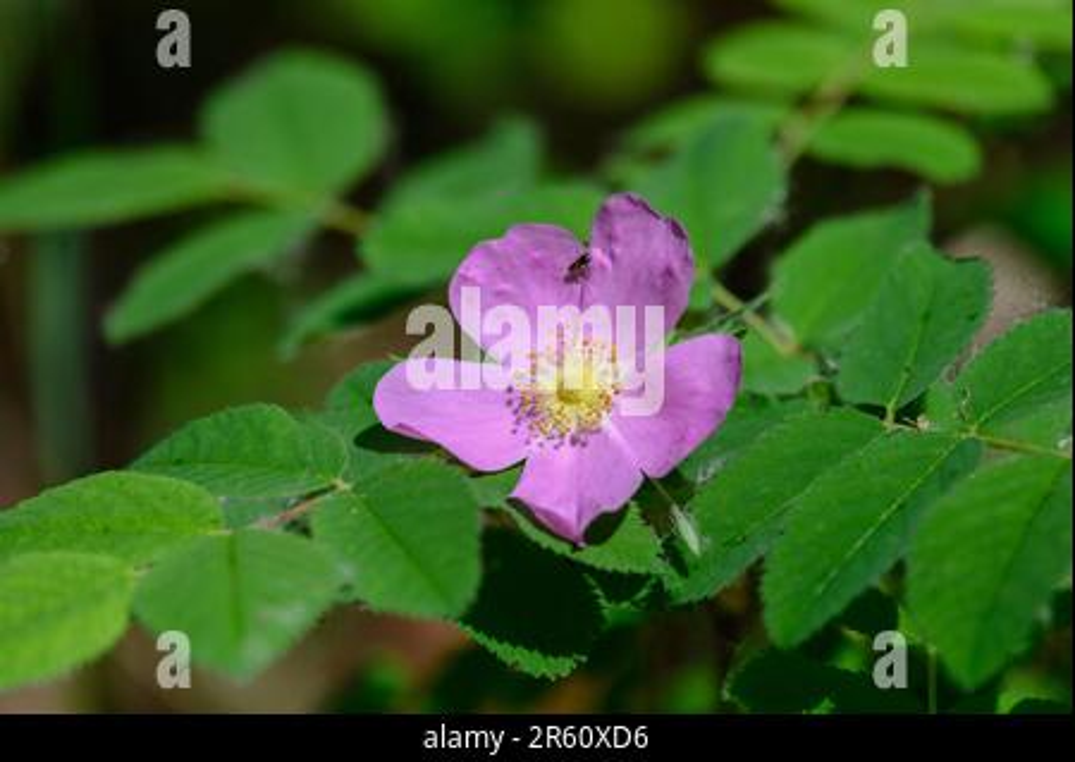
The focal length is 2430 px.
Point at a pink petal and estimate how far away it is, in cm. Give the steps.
Location: (639, 261)
Edges: (610, 197), (667, 330)
Span in pixels = sqrt((667 - 610)^2 + (330 - 197)^2) = 145 px
True span: about 2.0 cm
Distance = focal length * true span / span in pixels = 2430 * 2.0 / 145 = 33.5 cm
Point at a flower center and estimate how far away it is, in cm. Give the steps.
Location: (567, 390)
Edges: (529, 433), (610, 345)
Span in pixels = sqrt((610 - 529)^2 + (433 - 345)^2) = 120 px
True span: about 1.7 cm
Distance = focal length * true span / span in pixels = 2430 * 1.7 / 120 = 34.4 cm
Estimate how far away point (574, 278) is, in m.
0.336
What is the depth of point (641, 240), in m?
0.330
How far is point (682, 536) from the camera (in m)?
0.316
